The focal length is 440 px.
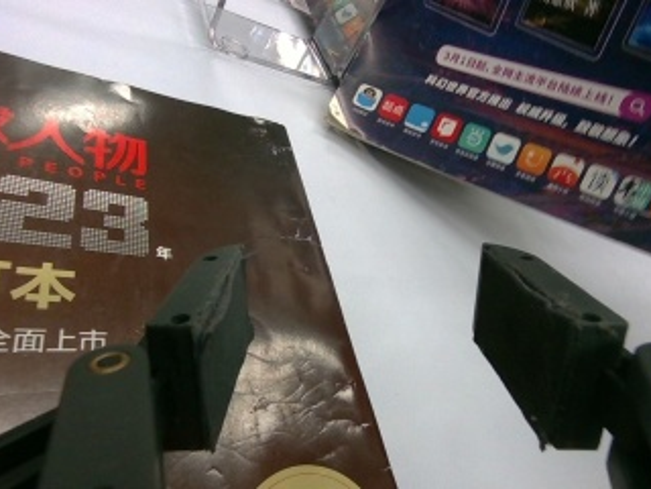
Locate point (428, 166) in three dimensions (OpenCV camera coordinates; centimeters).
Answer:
(5.3, -4.1, 22.9)

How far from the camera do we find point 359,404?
0.13m

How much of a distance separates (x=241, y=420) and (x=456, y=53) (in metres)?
0.20

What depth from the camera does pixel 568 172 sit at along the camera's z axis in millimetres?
201

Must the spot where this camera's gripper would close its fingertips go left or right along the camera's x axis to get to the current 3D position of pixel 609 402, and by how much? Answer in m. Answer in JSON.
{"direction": "right", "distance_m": 0.034}

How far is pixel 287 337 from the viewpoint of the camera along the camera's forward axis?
0.14 metres

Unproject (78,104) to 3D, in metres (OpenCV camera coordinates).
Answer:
(-0.084, -0.048, 0.150)

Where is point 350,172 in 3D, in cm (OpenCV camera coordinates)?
(1.3, -3.6, 21.9)

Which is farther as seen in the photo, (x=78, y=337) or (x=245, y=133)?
(x=245, y=133)

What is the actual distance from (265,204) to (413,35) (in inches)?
5.29

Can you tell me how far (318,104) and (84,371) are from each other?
211 mm

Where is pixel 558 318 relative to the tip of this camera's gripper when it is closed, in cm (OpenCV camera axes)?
(2.8, 0.5, -4.2)

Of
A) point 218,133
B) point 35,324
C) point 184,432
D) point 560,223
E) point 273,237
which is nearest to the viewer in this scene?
point 184,432

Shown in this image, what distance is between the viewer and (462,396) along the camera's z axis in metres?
0.16

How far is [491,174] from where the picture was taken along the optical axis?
216 mm

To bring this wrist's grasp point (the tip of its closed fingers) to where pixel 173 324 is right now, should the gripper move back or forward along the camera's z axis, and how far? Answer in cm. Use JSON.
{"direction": "back", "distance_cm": 4.9}

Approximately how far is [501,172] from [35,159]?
0.625 feet

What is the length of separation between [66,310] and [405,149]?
6.96 inches

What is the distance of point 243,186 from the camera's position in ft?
0.55

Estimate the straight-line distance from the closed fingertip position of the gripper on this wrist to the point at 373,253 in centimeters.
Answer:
7.4

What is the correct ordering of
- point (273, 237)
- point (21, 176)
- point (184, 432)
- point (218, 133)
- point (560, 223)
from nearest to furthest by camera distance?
point (184, 432) < point (21, 176) < point (273, 237) < point (218, 133) < point (560, 223)

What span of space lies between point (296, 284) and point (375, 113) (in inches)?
5.04

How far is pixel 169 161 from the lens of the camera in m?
0.16

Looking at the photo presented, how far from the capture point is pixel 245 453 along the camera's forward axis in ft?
0.35

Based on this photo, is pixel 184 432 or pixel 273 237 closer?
pixel 184 432

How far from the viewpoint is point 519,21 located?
21.0 centimetres
